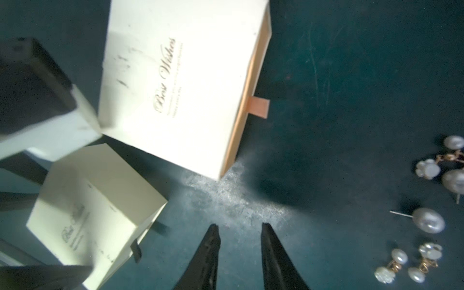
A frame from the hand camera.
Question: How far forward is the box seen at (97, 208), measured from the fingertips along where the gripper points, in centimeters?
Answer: Approximately 2.2 cm

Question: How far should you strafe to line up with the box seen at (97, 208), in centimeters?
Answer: 9.9 cm left

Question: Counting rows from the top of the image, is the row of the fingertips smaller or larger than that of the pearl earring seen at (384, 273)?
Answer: Smaller

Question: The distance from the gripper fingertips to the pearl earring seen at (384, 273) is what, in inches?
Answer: Approximately 4.6 in

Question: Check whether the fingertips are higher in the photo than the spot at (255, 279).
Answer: Yes

